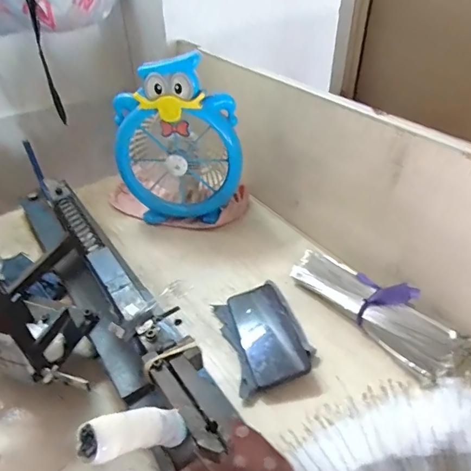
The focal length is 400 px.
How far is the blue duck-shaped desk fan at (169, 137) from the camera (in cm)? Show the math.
Edges: (181, 55), (181, 224)
Real span parallel to the image plane ≈ 31.4 cm
Span in the image = 224 - 55 = 169 px
Distance = focal length · real span / span in the image = 400 · 31.4 / 169 = 74.3 cm
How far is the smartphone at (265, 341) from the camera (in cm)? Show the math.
Edges: (253, 288), (289, 379)
Real span parallel to the image plane ≈ 14.0 cm
Span in the image = √((289 - 253)² + (379 - 288)²) = 98 px
Distance = focal length · real span / span in the image = 400 · 14.0 / 98 = 57.1 cm
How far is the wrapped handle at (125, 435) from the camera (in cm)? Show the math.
Edges: (76, 446), (184, 420)
Real span parallel to the image plane ≈ 7.6 cm
Span in the image = √((184 - 76)² + (446 - 420)²) = 111 px
Distance = focal length · real span / span in the image = 400 · 7.6 / 111 = 27.4 cm
